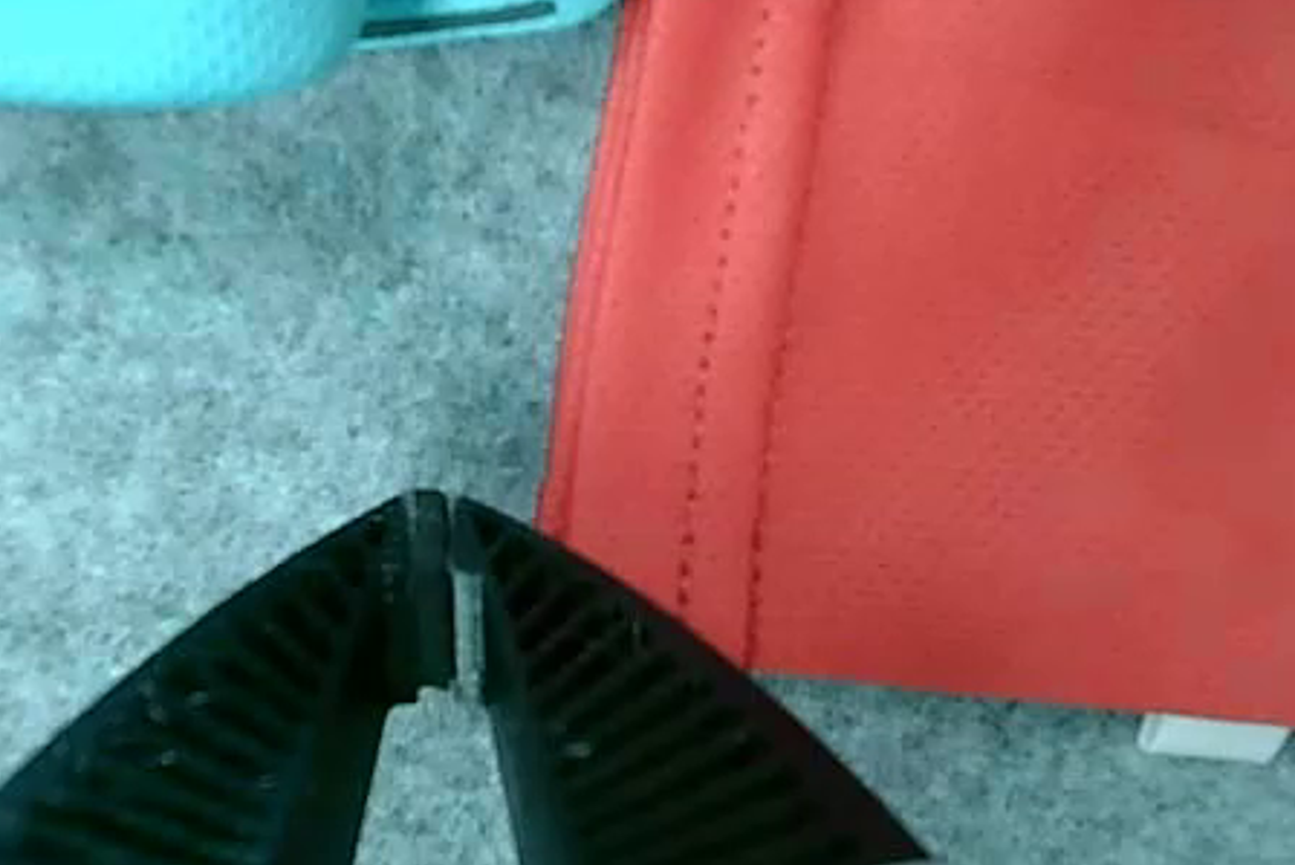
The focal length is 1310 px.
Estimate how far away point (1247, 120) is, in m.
0.124
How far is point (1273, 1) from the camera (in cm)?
12.2
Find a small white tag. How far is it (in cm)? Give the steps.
Location: (1212, 739)
Opposite edges: (1136, 732), (1280, 746)
Span in the image = √((1280 - 1136)² + (746 - 732)²) = 145 px
Real span ≈ 1.5 cm
Depth = focal length · real span / span in the image = 1310 · 1.5 / 145 = 13.6 cm
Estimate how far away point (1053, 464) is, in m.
0.127
